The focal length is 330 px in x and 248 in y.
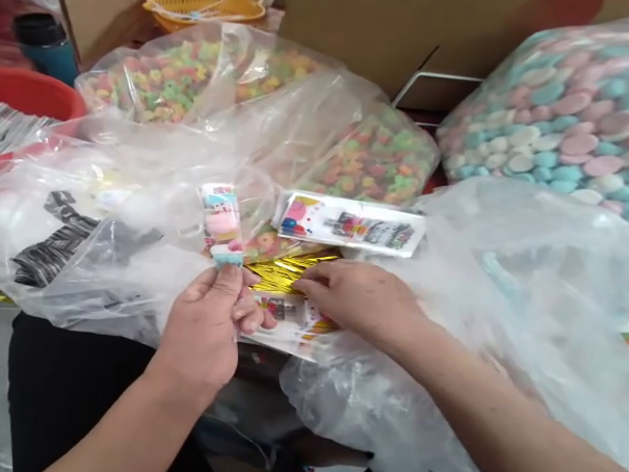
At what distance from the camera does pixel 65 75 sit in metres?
0.458

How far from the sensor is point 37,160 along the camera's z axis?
10.60 inches

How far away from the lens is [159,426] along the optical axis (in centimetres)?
17.8

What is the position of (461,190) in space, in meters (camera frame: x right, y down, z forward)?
(0.140, -0.059, 0.410)

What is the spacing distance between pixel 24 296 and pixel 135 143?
24.1cm

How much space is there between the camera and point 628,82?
44.3cm

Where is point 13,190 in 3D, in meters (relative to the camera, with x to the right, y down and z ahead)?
(-0.260, -0.058, 0.229)

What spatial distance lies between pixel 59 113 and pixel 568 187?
64.4cm

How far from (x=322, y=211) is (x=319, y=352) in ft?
0.620

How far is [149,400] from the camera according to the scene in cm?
17.7

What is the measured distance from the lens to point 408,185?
469 mm

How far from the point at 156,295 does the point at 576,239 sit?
13.27 inches

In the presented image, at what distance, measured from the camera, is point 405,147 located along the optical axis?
0.503 m

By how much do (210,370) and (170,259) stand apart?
0.129 meters

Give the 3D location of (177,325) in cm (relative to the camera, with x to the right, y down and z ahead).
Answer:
(-9.2, 8.1, 20.1)

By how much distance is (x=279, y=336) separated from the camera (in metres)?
0.318

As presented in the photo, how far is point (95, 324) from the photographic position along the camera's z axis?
213 millimetres
